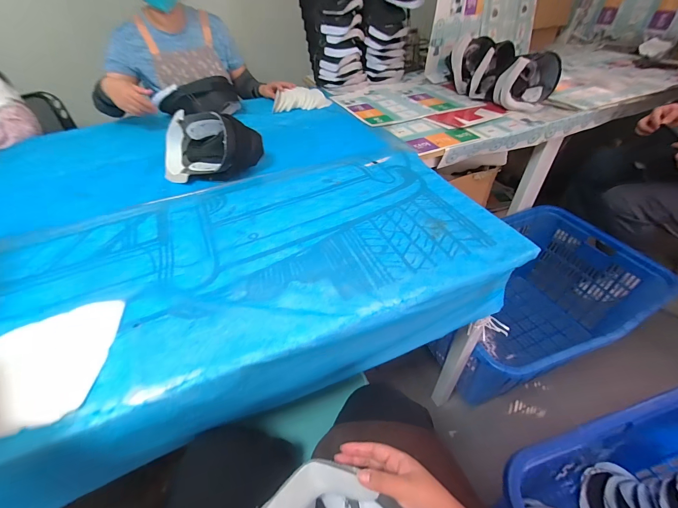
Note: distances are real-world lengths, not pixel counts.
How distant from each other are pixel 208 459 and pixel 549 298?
150.5 centimetres

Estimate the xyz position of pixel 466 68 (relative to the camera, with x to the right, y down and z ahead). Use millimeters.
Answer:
(500, -727, 1188)

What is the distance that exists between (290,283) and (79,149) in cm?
100.1

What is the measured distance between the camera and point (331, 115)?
3.574 ft

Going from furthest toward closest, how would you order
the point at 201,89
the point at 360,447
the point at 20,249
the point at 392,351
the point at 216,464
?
the point at 201,89
the point at 20,249
the point at 392,351
the point at 216,464
the point at 360,447

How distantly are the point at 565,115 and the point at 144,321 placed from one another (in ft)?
4.136

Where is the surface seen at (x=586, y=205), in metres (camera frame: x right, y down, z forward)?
(1.146, -0.227, 1.403)

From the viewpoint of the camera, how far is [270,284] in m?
0.517

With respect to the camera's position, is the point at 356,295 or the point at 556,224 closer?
the point at 356,295

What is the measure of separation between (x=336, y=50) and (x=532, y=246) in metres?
1.157

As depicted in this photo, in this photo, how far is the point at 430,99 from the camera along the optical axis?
45.79 inches

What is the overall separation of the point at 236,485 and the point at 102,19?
2.294 meters

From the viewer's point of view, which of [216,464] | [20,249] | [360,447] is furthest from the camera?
[20,249]

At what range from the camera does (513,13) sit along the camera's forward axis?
140.2cm

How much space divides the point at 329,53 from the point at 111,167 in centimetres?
93.2

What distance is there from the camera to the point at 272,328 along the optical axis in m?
0.444

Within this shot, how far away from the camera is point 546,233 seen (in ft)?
4.353

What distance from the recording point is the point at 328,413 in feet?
2.122

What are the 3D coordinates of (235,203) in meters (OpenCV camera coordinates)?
(-0.241, -0.119, 0.707)

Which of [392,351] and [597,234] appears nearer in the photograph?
[392,351]

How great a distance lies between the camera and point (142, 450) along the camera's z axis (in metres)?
0.427

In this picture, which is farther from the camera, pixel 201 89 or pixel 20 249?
pixel 201 89

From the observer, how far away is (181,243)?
0.615m
